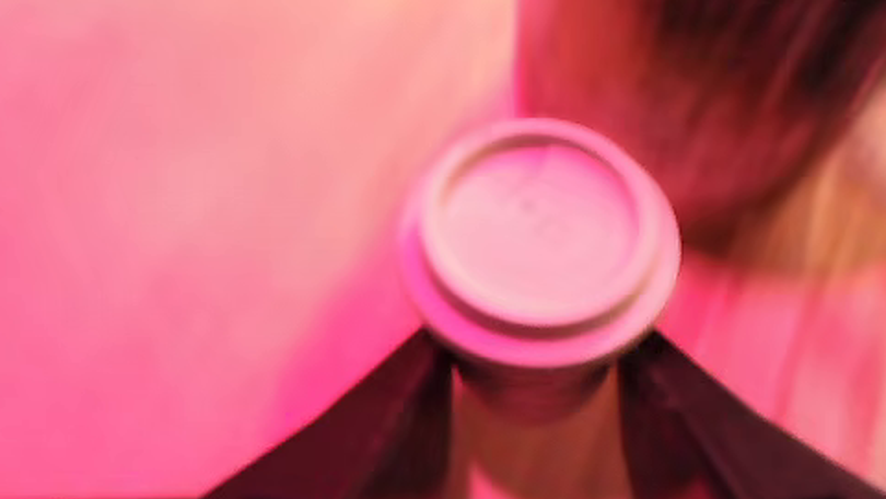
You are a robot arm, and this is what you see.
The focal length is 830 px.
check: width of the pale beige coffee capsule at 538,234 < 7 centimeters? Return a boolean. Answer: true
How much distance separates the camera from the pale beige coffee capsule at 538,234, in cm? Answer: about 9.5 centimeters
